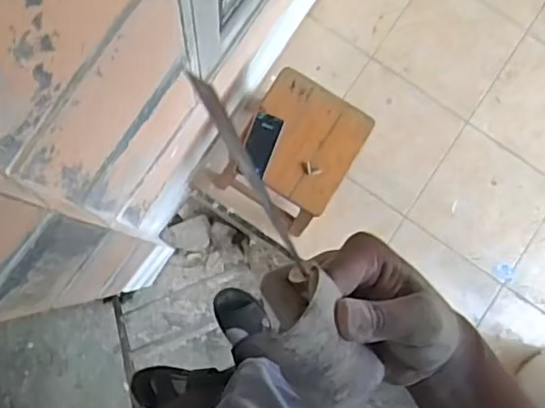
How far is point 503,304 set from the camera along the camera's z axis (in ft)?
6.395

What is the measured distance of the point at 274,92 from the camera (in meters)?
1.488

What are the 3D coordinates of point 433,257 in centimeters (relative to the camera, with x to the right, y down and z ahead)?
(50.0, 16.7, 192.7)

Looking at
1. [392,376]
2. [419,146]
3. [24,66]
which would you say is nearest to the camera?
[392,376]

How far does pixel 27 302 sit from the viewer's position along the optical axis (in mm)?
791

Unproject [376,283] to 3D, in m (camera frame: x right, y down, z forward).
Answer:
(0.057, 0.043, 0.337)

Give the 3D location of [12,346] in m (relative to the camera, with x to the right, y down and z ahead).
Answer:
(-0.894, 0.490, 2.065)

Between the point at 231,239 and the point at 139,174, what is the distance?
87.8cm

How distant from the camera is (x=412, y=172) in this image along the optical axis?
189.9 centimetres

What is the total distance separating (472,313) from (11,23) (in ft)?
5.653

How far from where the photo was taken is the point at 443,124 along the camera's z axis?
6.217 ft

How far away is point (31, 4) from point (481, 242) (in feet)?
5.546

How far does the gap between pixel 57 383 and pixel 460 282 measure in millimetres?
1385

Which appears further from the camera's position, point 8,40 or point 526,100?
point 526,100

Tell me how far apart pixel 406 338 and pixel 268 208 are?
147.2cm

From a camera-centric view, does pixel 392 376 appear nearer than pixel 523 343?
Yes

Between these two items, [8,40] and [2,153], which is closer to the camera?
[8,40]

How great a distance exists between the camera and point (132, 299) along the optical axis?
83.07 inches

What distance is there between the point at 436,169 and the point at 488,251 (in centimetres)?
30.5

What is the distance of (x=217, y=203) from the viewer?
1928mm

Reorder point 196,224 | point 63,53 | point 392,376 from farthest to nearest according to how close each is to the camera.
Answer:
1. point 196,224
2. point 63,53
3. point 392,376

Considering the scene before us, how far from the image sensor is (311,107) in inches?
57.95

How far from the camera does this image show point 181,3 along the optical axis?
855 millimetres
